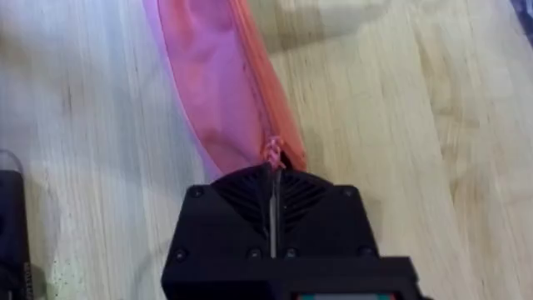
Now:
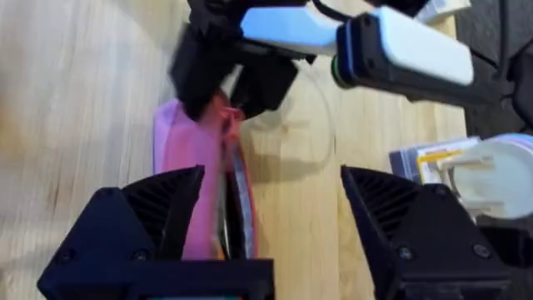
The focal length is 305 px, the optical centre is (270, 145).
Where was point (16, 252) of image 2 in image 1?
[46, 159]
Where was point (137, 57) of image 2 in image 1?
out of view
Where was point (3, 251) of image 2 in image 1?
[35, 158]
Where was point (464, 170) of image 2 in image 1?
out of view
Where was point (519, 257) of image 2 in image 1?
out of view
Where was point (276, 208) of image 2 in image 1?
[327, 74]
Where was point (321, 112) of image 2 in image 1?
out of view
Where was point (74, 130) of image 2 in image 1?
[70, 27]
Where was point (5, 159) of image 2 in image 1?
[14, 70]
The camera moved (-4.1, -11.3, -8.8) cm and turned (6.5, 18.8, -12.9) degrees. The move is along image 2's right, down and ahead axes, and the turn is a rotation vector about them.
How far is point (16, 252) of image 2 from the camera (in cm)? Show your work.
Same point in image 1: (46, 159)
Lens distortion: small
Corrected for the turn = (46, 159) rotated by (-6.5, -18.8, 12.9) degrees = (-168, 121)
Disparity in x = -168 − 16 = -184 px
Pixels from centre = -168 − 270 = -438 px
Depth = (focal length × move right − pixels from centre × move ahead) ÷ disparity = (305 × (-4.1) − (-438) × (-8.8)) ÷ (-184) = (-1250.5 − 3854.4) ÷ (-184) = -5104.9 ÷ (-184) = 27.7 cm
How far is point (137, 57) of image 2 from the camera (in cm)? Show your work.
Same point in image 1: out of view, so can't triangulate
Estimated depth ≈ 35.2 cm
